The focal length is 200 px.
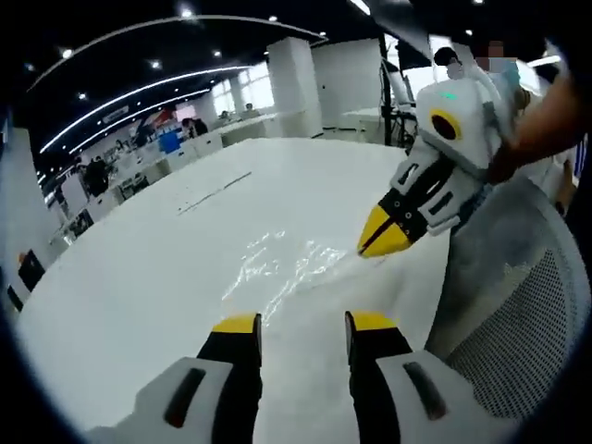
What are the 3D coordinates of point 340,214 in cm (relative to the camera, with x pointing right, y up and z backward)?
(7.7, 1.7, -37.6)

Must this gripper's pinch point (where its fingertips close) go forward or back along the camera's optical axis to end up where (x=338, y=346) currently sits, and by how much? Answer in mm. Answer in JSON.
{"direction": "forward", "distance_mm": 52}

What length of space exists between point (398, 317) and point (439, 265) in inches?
4.51

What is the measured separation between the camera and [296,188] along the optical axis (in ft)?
1.616

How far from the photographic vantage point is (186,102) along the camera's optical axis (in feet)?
14.984

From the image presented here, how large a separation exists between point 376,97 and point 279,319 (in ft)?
16.085

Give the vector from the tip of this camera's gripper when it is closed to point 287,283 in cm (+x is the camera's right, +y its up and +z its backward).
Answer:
(-1.6, -3.2, -13.2)

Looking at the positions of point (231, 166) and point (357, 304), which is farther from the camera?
point (231, 166)

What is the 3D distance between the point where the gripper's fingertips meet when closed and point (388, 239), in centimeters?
11.1

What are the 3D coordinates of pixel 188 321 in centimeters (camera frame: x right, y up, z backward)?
(-15.4, -13.5, -21.0)

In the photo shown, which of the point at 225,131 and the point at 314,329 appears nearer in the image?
the point at 314,329

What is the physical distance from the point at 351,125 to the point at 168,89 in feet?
18.524

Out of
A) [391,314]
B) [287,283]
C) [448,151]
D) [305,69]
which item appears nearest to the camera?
[448,151]

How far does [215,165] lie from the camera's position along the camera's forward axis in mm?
833

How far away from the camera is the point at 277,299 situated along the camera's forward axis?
237 millimetres

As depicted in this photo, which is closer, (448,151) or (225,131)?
(448,151)

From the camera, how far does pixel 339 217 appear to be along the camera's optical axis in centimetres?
36.7

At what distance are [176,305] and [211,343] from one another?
22.8 cm

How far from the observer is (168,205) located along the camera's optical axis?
0.541 m

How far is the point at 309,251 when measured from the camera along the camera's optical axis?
0.995 ft

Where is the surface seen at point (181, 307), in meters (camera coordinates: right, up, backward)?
(-0.175, -0.125, -0.230)

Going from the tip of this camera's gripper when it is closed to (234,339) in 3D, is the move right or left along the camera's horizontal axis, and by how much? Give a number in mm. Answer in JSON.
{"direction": "left", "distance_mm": 29}

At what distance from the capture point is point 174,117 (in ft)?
14.801

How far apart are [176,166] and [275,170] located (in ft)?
7.325

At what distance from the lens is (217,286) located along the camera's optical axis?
10.31 inches

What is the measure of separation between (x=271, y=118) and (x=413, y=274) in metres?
3.707

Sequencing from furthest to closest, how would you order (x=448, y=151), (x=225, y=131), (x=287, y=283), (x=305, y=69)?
1. (x=305, y=69)
2. (x=225, y=131)
3. (x=287, y=283)
4. (x=448, y=151)
